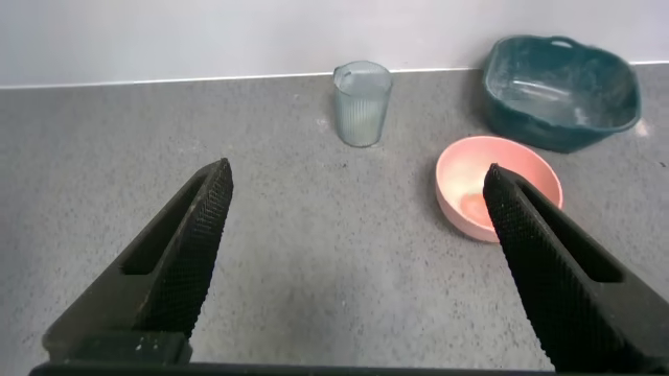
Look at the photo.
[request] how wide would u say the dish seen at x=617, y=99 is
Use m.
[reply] 0.217 m
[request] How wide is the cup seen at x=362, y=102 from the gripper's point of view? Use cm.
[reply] 7.5 cm
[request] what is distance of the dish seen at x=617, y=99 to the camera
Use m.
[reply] 0.508 m
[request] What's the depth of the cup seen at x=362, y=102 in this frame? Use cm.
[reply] 46.5 cm
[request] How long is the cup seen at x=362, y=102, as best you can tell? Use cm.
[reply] 12.9 cm
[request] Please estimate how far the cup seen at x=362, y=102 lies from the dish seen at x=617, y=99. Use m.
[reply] 0.395 m
